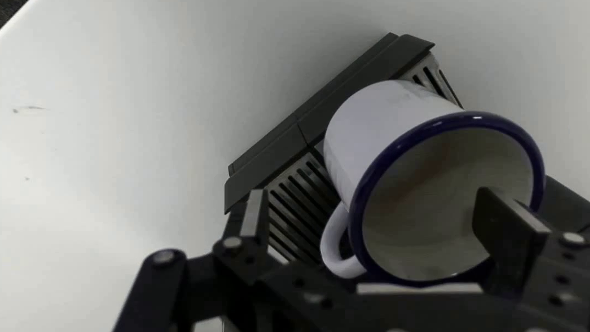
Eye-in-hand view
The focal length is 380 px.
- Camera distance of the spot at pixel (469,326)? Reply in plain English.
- Roughly 7.9 centimetres.
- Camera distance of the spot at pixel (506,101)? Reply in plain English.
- Roughly 32.8 centimetres.
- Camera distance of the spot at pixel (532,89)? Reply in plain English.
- Roughly 32.6 centimetres.
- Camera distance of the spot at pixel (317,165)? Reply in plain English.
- Roughly 24.1 centimetres.
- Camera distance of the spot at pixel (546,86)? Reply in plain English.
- Roughly 32.7 centimetres.
